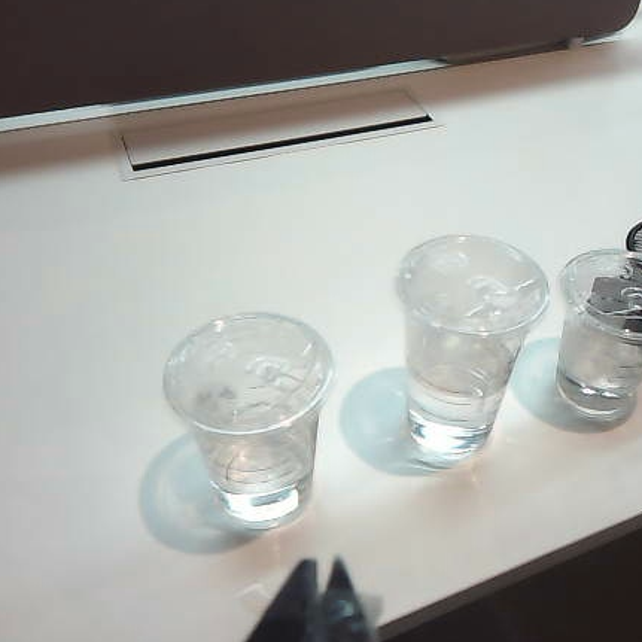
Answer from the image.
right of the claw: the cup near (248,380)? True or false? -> False
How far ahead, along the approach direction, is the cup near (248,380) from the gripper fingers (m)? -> 0.255 metres.
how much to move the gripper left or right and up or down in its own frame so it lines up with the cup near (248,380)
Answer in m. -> Left: 0.073 metres, down: 0.140 metres.
